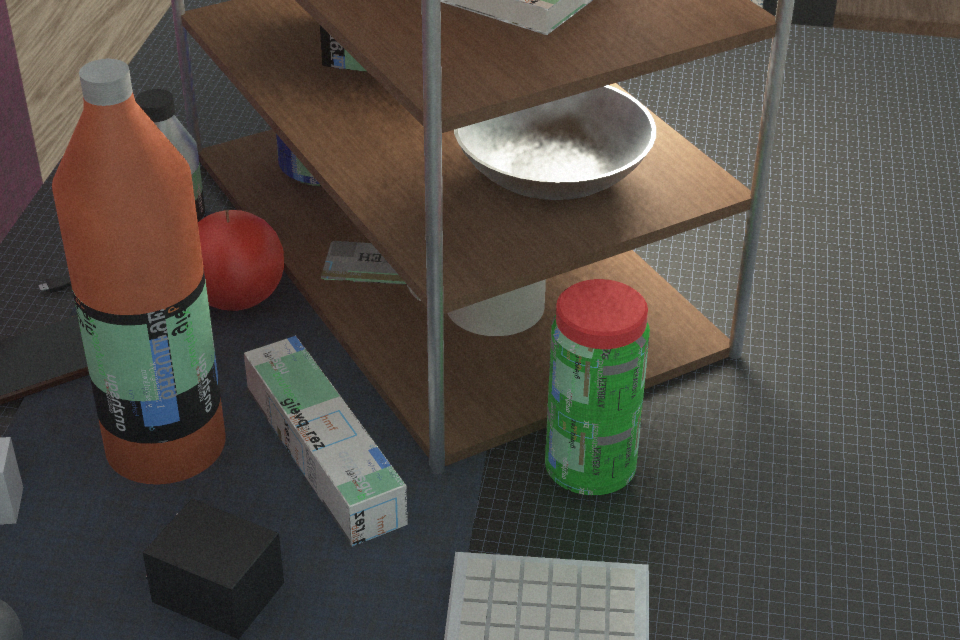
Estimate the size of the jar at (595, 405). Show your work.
Physical size ≈ 15.8 cm
Edge pixels: (591, 494), (603, 279)
Size in the image = √((603 − 591)² + (494 − 279)²) = 215 px
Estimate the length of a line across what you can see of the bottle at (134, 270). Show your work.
Physical size ≈ 8.6 cm
Edge pixels: (71, 283), (201, 258)
Size in the image = √((201 − 71)² + (283 − 258)²) = 132 px
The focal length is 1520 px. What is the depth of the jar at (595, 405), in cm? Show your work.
Depth = focal length × physical size / size in the image = 1520 × 15.8 / 215 = 111.7 cm
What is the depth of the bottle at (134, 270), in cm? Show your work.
Depth = focal length × physical size / size in the image = 1520 × 8.6 / 132 = 99.0 cm
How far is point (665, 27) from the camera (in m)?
1.019
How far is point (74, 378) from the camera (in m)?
1.176
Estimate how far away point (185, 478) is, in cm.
109.4
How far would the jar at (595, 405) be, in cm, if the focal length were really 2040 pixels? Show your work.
Depth = focal length × physical size / size in the image = 2040 × 15.8 / 215 = 149.9 cm
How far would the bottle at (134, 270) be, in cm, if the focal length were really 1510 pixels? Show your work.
Depth = focal length × physical size / size in the image = 1510 × 8.6 / 132 = 98.4 cm
